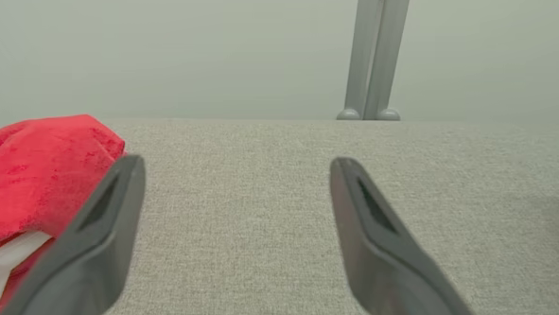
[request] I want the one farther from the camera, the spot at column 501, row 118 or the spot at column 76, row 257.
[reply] spot at column 501, row 118
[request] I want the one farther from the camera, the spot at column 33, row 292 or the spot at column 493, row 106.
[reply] spot at column 493, row 106
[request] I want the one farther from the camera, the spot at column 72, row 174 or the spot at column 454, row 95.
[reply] spot at column 454, row 95
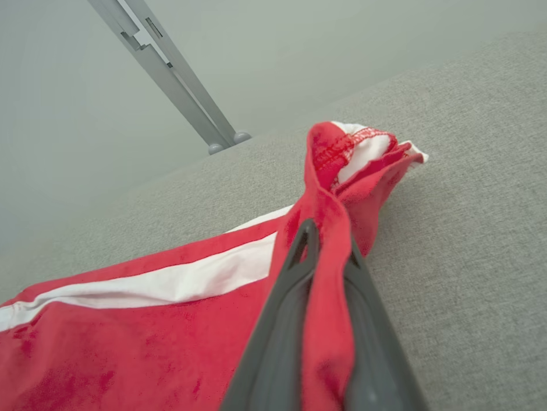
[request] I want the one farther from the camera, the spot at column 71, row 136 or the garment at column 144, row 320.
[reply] spot at column 71, row 136
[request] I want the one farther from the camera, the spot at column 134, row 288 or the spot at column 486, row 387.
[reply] spot at column 134, row 288
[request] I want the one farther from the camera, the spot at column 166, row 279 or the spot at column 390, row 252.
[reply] spot at column 166, row 279
